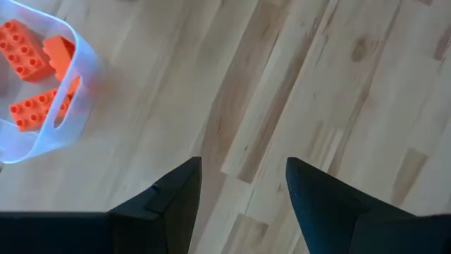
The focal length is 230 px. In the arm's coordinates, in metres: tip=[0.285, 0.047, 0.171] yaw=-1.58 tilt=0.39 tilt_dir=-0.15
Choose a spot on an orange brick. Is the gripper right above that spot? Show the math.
Orange brick: pixel (21, 49)
Going straight down, the gripper lands at: (228, 149)
Offset right in the picture ≈ -0.229 m
Offset up in the picture ≈ 0.113 m
Picture right, in the arm's axes = (cos(yaw), sin(yaw)) = (cos(-1.58), sin(-1.58)) = (-0.009, -1.000)
Picture up, in the arm's axes = (-sin(yaw), cos(yaw)) = (1.000, -0.009)
Move = offset right × picture right + offset up × picture up = -0.229 × (-0.009, -1.000) + 0.113 × (1.000, -0.009) = (0.115, 0.228) m
Target = tip + move = (0.285, 0.047) + (0.115, 0.228) = (0.400, 0.275) m
Distance to move = √(0.115² + 0.228²) = 0.255 m
Lined up (within 0.02 m)? 0.255 ≥ 0.02, so no
